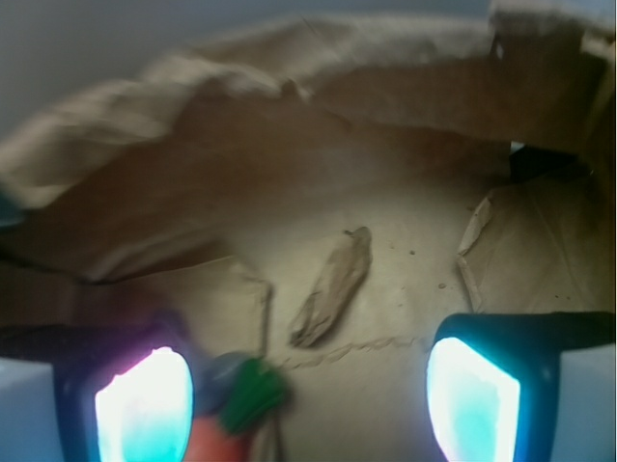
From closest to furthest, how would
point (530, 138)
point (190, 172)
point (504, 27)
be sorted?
point (504, 27), point (530, 138), point (190, 172)

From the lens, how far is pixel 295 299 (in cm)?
16.1

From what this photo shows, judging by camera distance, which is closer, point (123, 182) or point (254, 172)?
point (123, 182)

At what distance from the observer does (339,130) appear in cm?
14.7

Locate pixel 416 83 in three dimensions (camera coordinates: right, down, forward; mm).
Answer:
(35, -47, 101)

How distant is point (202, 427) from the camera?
12.4 centimetres

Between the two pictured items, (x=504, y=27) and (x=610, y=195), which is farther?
(x=610, y=195)

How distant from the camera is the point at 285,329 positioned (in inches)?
6.15

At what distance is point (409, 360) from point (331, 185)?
0.308ft

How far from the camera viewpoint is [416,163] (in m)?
0.17

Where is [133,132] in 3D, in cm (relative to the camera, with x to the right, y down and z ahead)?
(-5.0, -2.8, 8.8)

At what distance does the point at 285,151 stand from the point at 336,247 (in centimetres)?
5.2

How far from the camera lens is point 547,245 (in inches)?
5.96

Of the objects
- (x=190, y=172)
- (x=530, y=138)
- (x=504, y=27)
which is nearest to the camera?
(x=504, y=27)

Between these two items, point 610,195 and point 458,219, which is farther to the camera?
point 458,219

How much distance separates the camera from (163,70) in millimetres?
86

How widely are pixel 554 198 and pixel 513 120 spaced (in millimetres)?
70

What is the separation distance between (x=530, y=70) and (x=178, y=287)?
171 mm

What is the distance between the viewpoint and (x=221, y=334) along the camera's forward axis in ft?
0.51

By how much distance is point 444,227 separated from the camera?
0.546 ft

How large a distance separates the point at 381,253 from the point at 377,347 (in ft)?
0.15

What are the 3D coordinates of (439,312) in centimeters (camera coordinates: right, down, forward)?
(6.3, 3.9, 15.3)
